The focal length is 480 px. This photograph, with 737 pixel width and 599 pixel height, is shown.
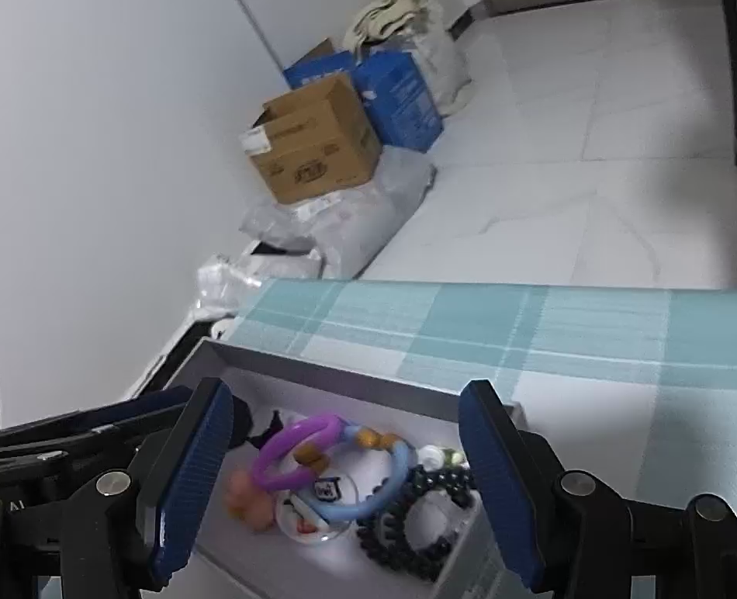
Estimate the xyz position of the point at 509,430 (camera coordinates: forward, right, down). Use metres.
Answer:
(0.093, 0.029, 0.027)

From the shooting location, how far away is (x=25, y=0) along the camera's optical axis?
2.101ft

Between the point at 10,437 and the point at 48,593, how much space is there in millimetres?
184

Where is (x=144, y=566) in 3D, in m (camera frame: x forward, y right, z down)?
(0.060, -0.034, 0.042)

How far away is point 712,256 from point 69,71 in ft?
4.201

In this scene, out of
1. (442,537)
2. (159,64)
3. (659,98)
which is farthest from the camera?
(659,98)

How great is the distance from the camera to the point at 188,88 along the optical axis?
1001 millimetres

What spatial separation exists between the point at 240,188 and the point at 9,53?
2.186ft

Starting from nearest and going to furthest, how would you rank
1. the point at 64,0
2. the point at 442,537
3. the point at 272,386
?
the point at 442,537
the point at 272,386
the point at 64,0

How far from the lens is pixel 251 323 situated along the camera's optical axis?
0.352m

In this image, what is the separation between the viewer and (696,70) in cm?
103.1

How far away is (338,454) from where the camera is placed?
0.235 m

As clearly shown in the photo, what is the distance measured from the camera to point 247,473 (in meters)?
0.229

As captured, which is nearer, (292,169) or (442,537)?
(442,537)

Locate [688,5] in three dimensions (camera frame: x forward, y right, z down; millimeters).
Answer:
(1338, 1328, -1150)

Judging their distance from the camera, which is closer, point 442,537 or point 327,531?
point 442,537

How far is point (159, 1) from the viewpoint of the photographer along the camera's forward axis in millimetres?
887

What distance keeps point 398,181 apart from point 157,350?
2.251 feet

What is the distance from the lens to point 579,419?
0.196m

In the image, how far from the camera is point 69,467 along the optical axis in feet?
0.309

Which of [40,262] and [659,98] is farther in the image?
[659,98]

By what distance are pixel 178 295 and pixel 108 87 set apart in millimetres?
506
